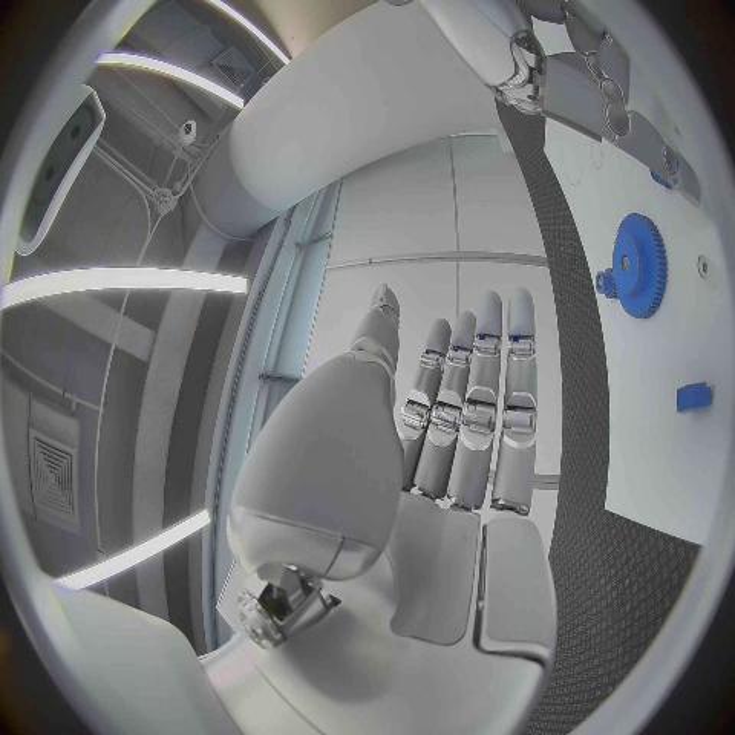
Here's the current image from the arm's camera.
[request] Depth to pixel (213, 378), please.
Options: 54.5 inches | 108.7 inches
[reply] 54.5 inches
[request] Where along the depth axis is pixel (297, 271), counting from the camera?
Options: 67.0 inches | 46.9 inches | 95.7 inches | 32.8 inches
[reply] 67.0 inches
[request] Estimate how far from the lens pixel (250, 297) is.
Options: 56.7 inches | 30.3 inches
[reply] 56.7 inches
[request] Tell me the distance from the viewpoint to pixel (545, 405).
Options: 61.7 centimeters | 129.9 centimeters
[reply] 61.7 centimeters
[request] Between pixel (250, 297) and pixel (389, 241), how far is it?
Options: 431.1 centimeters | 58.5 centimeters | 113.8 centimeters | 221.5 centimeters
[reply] 113.8 centimeters
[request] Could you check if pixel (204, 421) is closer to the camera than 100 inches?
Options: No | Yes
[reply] Yes
